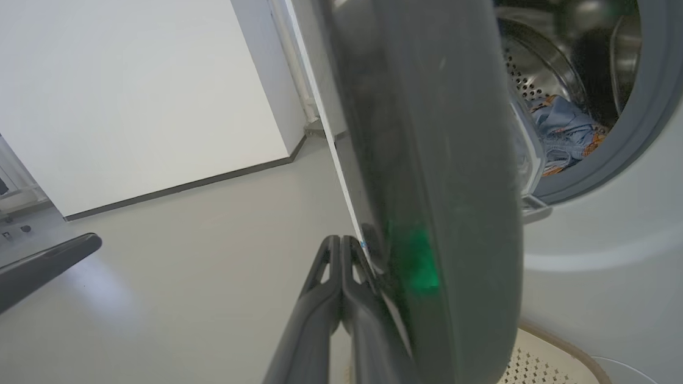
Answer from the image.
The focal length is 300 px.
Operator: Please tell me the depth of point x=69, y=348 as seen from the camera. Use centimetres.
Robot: I'd say 76.7 cm.
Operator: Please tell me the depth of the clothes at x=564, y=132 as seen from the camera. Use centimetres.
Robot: I'd say 33.7 cm.
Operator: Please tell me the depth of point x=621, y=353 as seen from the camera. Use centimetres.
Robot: I'd say 31.5 cm.
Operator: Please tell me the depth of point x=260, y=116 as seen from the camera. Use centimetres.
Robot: I'd say 139.6 cm.
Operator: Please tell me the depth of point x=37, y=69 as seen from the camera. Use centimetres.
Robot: I'd say 130.5 cm.
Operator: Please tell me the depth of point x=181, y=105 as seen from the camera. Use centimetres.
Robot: I'd say 136.5 cm.
